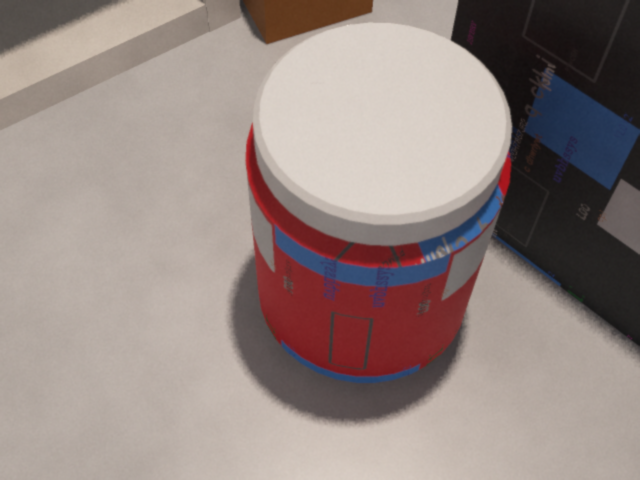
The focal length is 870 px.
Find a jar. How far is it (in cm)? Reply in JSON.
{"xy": [374, 196], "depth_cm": 24.0}
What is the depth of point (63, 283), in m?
0.35
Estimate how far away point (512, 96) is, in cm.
30.2
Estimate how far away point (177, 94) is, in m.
0.41
